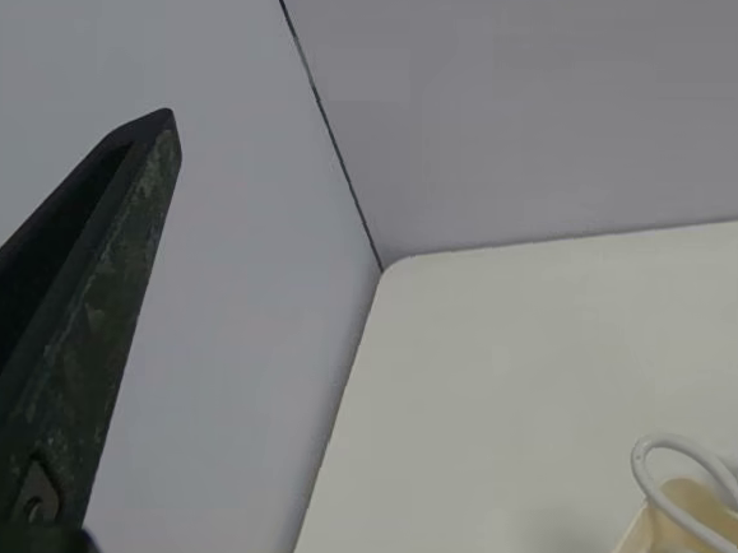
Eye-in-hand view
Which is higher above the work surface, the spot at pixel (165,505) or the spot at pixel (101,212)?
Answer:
It's the spot at pixel (101,212).
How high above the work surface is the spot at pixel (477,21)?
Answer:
Its height is 21.8 cm.
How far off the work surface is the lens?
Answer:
It's 44.7 cm up.
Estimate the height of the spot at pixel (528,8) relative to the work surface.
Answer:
Its height is 22.0 cm.
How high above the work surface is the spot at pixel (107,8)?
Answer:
It's 34.9 cm up.
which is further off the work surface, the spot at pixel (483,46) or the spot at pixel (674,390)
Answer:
It's the spot at pixel (483,46).
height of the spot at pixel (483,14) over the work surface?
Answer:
Its height is 22.2 cm.
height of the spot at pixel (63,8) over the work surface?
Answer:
It's 36.2 cm up.
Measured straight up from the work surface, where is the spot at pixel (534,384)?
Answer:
Its height is 0.0 cm.
